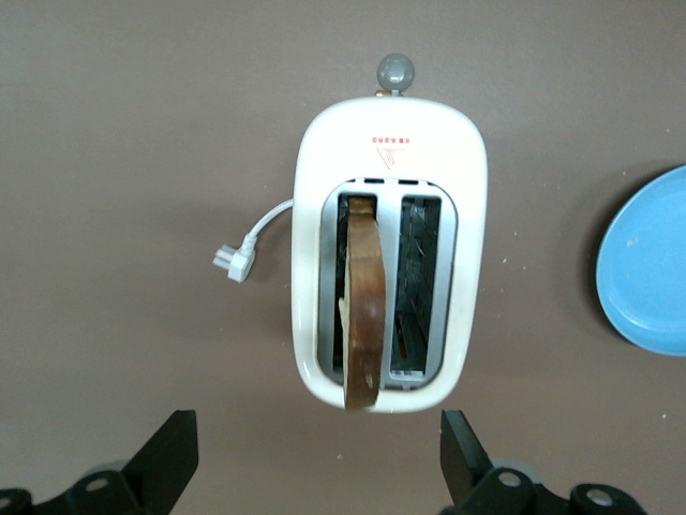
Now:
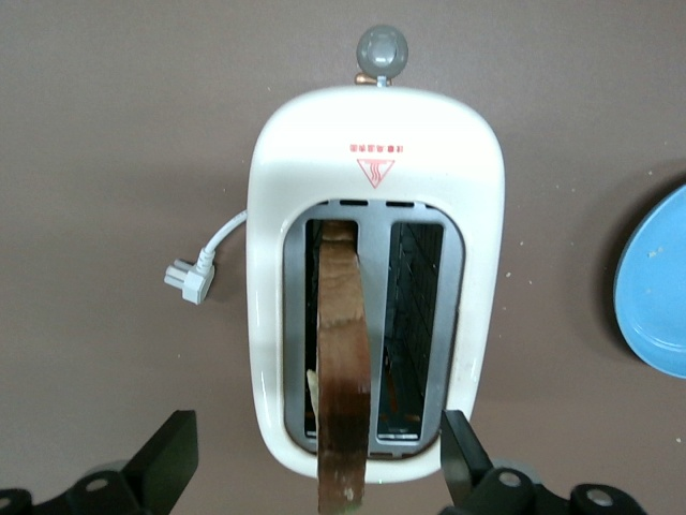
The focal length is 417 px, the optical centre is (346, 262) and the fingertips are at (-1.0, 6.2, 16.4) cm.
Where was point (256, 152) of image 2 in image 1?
[302, 146]
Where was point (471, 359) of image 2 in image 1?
[464, 305]
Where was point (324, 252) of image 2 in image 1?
[351, 218]
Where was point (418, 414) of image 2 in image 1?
[423, 357]
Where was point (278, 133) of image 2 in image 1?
[318, 131]
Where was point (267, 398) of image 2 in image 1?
[304, 339]
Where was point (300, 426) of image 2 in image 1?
[330, 362]
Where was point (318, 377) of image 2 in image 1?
[350, 291]
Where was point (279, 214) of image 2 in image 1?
[319, 187]
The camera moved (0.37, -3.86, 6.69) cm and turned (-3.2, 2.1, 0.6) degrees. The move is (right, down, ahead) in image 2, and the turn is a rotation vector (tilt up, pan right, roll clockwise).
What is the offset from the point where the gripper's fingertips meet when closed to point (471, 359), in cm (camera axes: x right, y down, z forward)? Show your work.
Same point in image 1: (464, 305)
Lens distortion: small
Corrected for the turn = (464, 305) rotated by (3.2, -2.1, -0.6) degrees = (448, 280)
Disparity in y = 280 - 359 = -79 px
Pixels from centre = 280 - 262 = 18 px
Depth = (focal length * move down - pixels from centre * move ahead) / disparity = (417 * (-3.86) - 18 * 6.69) / (-79) = (-1609.62 - 120.42) / (-79) = -1730.04 / (-79) = 21.9 cm
Right of the camera = (x - centre x) * depth / focal length = (471 - 346) * 21.9 / 417 = 6.6 cm
Down from the camera = (y - centre y) * depth / focal length = (359 - 262) * 21.9 / 417 = 5.1 cm
Offset = (right, down, depth) - fingertips = (6.6, 5.1, 21.9) - (-1.0, 6.2, 16.4) = (7.6, -1.1, 5.5) cm
Between the fingers? no
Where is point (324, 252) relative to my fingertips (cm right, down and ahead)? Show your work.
Same point in image 1: (351, 218)
Lens distortion: small
Corrected for the turn = (351, 218) rotated by (3.2, -2.1, -0.6) degrees = (335, 194)
Disparity in y = 194 - 252 = -58 px
Pixels from centre = 194 - 262 = -68 px
Depth = (focal length * move down - pixels from centre * move ahead) / disparity = (417 * (-3.86) - (-68) * 6.69) / (-58) = (-1609.62 - (-454.92)) / (-58) = -1154.7 / (-58) = 19.9 cm
Right of the camera = (x - centre x) * depth / focal length = (324 - 346) * 19.9 / 417 = -1.0 cm
Down from the camera = (y - centre y) * depth / focal length = (252 - 262) * 19.9 / 417 = -0.5 cm
Offset = (right, down, depth) - fingertips = (-1.0, -0.5, 19.9) - (-1.0, 6.2, 16.4) = (0.0, -6.7, 3.5) cm
Between the fingers? no
